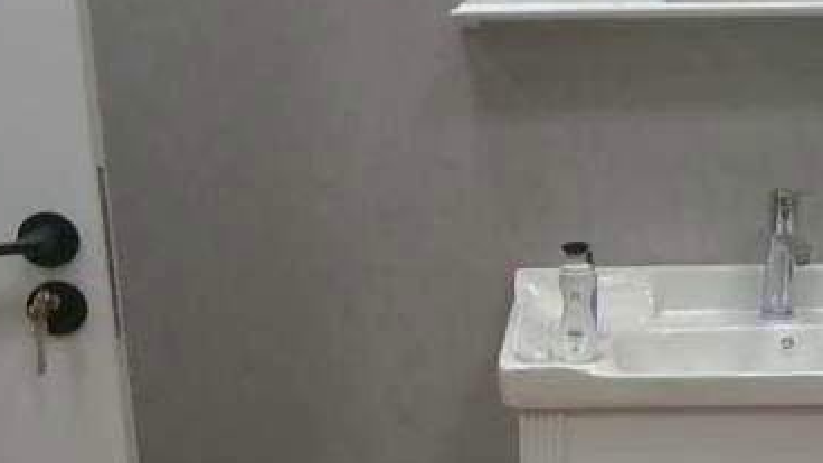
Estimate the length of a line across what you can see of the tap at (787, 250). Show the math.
True span ≈ 17.4 cm
Edge pixels: (782, 316), (793, 191)
Apparent span = √((793 − 782)² + (316 − 191)²) = 125 px
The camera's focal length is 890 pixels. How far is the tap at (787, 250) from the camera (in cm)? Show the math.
Distance = focal length × true span ÷ apparent span = 890 × 17.4 ÷ 125 = 123.9 cm
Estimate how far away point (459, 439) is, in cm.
134.2
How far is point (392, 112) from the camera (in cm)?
124.4
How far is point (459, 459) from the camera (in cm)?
134.9
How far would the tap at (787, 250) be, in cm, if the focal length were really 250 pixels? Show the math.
Distance = focal length × true span ÷ apparent span = 250 × 17.4 ÷ 125 = 34.8 cm
